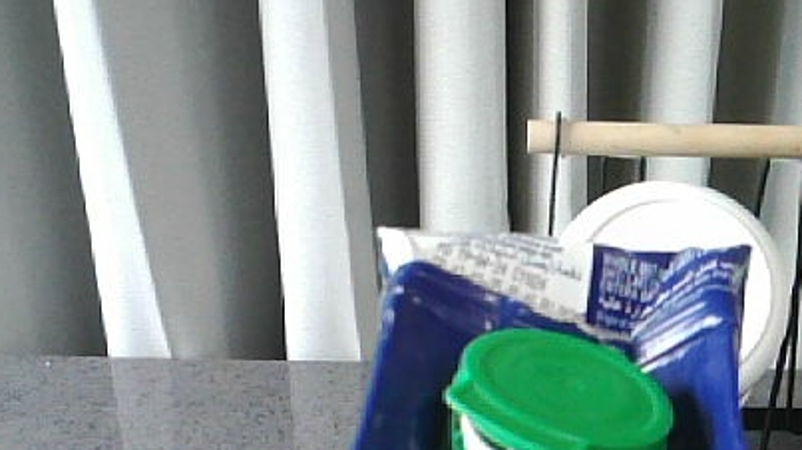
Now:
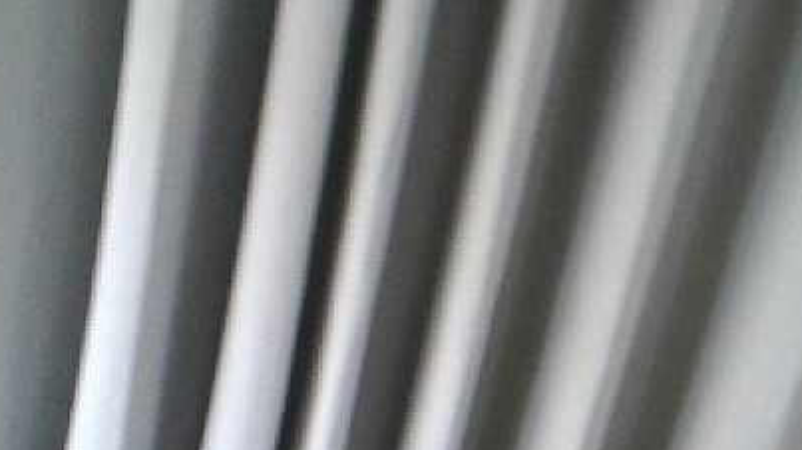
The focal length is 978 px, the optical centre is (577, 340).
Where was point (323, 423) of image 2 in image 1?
[559, 17]
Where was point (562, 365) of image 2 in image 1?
out of view
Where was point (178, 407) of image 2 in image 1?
[379, 56]
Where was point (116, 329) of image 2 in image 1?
out of view
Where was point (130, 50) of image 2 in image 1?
out of view
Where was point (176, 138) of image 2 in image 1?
out of view
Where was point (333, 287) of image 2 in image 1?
out of view
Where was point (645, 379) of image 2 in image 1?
out of view
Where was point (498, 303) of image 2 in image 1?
out of view
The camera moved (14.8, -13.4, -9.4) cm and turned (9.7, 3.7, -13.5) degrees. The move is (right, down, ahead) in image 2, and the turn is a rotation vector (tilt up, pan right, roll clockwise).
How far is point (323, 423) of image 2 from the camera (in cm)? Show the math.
Match in image 1: (559, 17)
Lens distortion: small
Without the rotation = (559, 17) rotated by (-9.7, -3.7, 13.5) degrees = (552, 188)
Parallax in y = 188 - 423 = -235 px
Pixels from centre = 188 - 340 = -152 px
Depth = (focal length * move down - pixels from centre * move ahead) / parallax = (978 * (-13.4) - (-152) * (-9.4)) / (-235) = (-13105.2 - 1428.8) / (-235) = -14534 / (-235) = 61.8 cm
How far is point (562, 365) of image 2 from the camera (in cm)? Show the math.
Match in image 1: out of view, so can't triangulate
Estimated depth: about 62.6 cm
